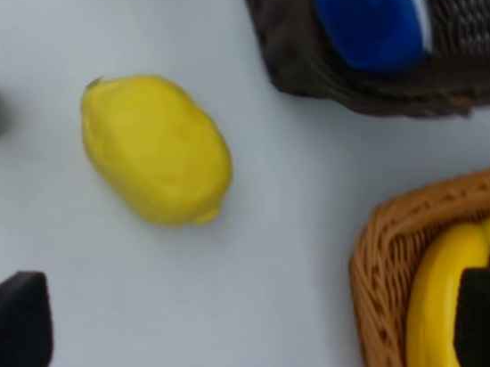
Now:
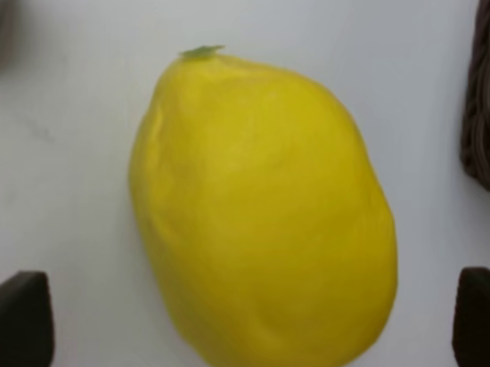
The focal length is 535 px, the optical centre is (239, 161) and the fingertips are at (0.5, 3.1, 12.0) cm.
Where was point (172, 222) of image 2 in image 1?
[109, 158]
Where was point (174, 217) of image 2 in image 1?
[109, 155]
